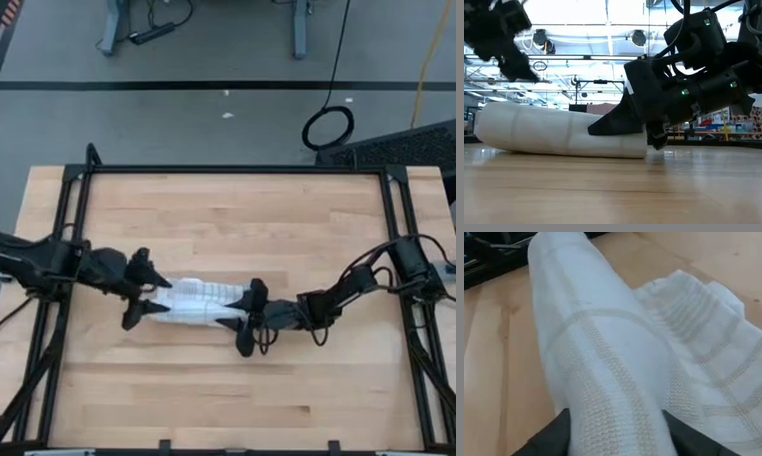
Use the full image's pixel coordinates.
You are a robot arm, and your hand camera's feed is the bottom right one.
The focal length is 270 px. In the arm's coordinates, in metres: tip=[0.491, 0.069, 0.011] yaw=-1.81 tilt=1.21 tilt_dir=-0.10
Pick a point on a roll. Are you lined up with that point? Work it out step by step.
Roll: at (599, 388)
Going straight down, the gripper lands at: (618, 418)
Offset right in the image ≈ 0.000 m
Offset up in the image ≈ -0.003 m
Image right, in the arm's axes = (cos(yaw), sin(yaw)) = (cos(-1.81), sin(-1.81)) = (-0.237, -0.972)
Image up, in the arm's axes = (-sin(yaw), cos(yaw)) = (0.972, -0.237)
Move = offset right * image right + offset up * image up = 0.000 * (-0.237, -0.972) + (-0.003) * (0.972, -0.237) = (-0.003, 0.001) m
Goal = tip + move = (0.491, 0.069) + (-0.003, 0.001) = (0.488, 0.070) m
Length of the move = sqrt((-0.003)^2 + 0.001^2) = 0.003 m
Lined up (within 0.02 m)? 0.003 < 0.02, so yes
